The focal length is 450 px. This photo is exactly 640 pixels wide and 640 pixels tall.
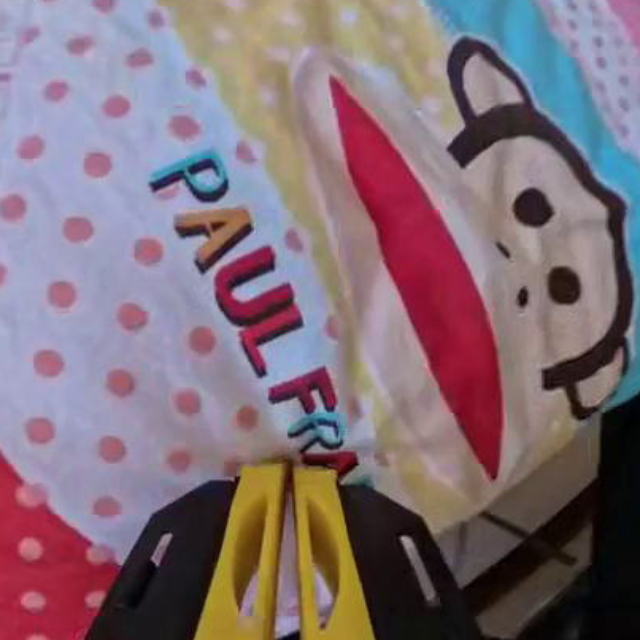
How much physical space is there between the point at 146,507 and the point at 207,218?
0.357ft

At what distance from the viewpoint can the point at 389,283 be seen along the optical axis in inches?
7.54

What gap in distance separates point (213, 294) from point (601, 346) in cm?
21.7

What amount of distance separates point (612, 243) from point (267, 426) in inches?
9.00

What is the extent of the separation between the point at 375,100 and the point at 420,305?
0.09 meters

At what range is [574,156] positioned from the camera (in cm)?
23.8

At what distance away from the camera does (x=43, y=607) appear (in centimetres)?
12.9

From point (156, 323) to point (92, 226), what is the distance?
4.2 cm

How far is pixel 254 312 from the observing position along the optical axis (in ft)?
0.55

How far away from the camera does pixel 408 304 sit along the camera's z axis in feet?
0.63

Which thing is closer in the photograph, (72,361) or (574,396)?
(72,361)

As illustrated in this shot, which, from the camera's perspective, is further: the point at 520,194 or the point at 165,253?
the point at 520,194

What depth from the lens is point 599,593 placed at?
427mm

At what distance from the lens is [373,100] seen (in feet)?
0.64

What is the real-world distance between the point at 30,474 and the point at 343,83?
19.9cm

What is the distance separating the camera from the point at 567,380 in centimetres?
22.9

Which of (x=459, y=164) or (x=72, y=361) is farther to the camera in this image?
(x=459, y=164)

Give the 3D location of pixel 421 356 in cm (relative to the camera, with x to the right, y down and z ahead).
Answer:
(4.4, 1.5, 19.5)

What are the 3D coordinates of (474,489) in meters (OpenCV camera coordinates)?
(0.085, 0.087, 0.222)

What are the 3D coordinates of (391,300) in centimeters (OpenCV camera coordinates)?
(3.0, -0.9, 19.1)

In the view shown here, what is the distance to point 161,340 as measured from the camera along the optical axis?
0.15m
